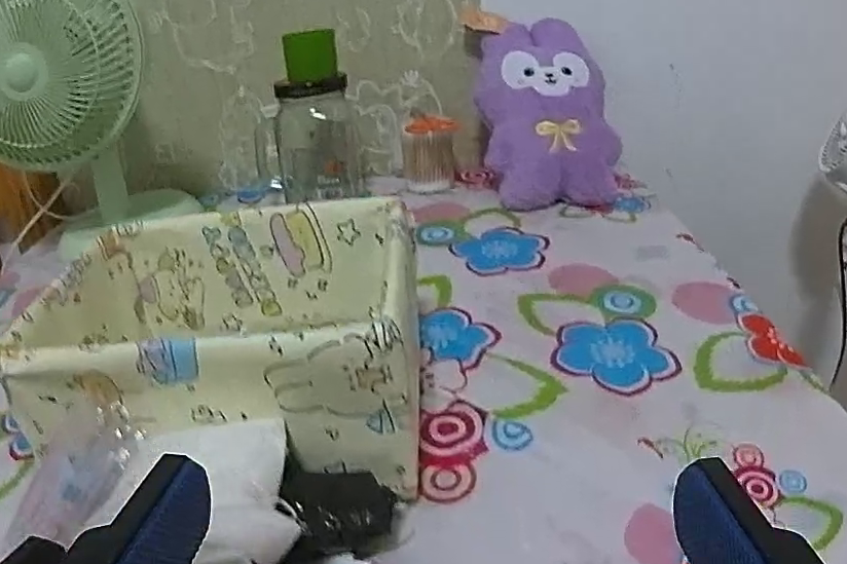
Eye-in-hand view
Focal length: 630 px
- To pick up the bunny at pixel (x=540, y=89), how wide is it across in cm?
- ~11.8 cm
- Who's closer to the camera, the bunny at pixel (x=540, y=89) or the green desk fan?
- the green desk fan
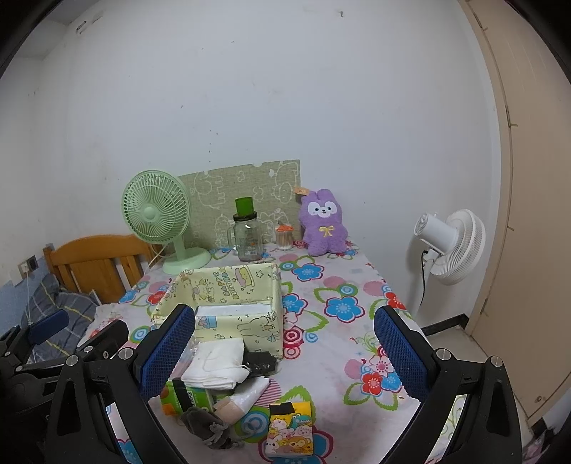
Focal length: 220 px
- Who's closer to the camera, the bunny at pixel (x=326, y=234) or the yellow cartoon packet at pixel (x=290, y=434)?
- the yellow cartoon packet
